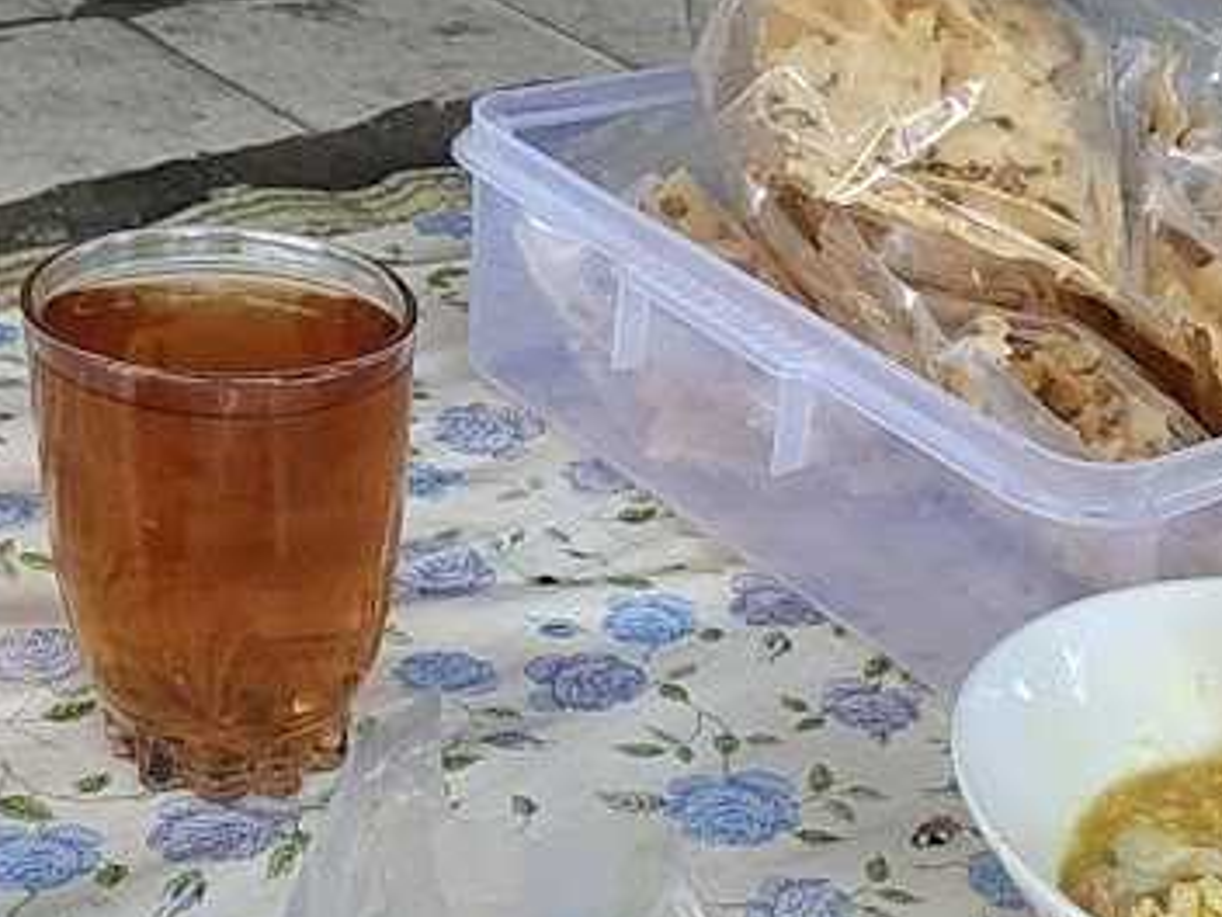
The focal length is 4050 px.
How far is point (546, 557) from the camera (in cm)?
111.0
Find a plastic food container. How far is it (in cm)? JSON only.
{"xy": [862, 418], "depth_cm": 106.2}
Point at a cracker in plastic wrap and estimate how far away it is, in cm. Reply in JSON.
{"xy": [914, 81], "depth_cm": 110.9}
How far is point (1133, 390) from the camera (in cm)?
107.8
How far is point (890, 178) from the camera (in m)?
1.093
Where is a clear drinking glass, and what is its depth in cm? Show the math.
Location: (220, 491)
Edges: (206, 227), (241, 790)
Size in the image = √((241 - 206)² + (790 - 227)²) = 564 px
Actual size ≈ 13.2 cm
Depth = focal length · actual size / size in the image = 4050 · 13.2 / 564 = 94.8 cm
